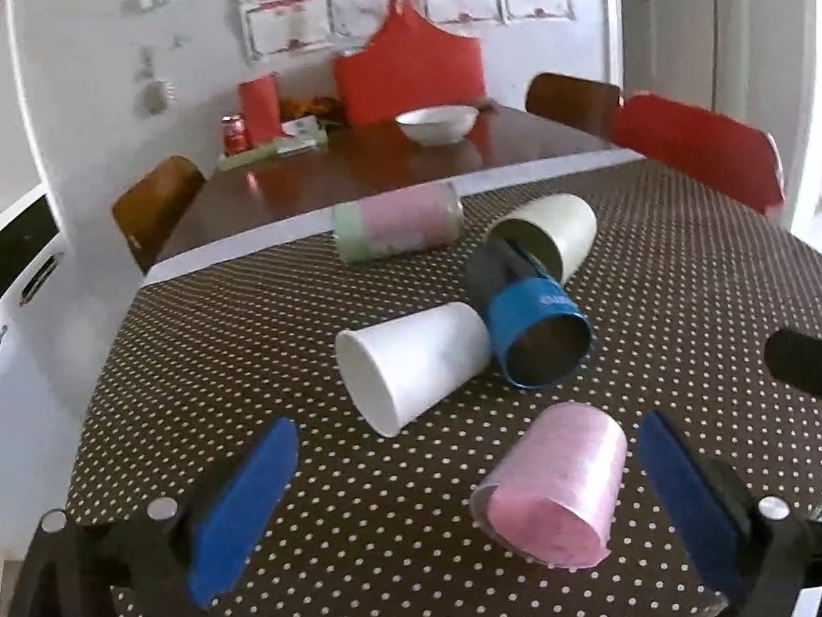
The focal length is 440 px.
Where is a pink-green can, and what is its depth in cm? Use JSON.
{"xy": [396, 230], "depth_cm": 44.7}
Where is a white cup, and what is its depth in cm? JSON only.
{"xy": [414, 366], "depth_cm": 26.0}
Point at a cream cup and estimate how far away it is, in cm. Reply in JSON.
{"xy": [550, 237], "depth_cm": 34.6}
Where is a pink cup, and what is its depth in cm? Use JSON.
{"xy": [554, 490], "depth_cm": 17.5}
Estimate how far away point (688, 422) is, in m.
0.261
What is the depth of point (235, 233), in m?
0.600
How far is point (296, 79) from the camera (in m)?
1.169
